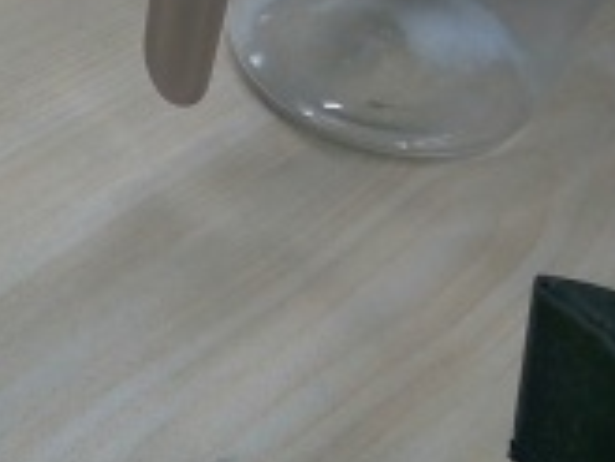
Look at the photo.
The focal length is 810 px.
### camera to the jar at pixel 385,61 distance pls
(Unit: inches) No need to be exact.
The camera is 7 inches from the jar at pixel 385,61.

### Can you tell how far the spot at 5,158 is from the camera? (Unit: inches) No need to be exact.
The camera is 6 inches from the spot at 5,158.

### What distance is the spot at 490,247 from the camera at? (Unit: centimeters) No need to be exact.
Maybe 18 centimeters.

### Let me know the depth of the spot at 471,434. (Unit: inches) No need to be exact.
6 inches or so.

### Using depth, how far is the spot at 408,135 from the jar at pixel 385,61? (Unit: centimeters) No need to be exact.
The distance is about 2 centimeters.

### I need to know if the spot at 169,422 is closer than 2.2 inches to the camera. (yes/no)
no

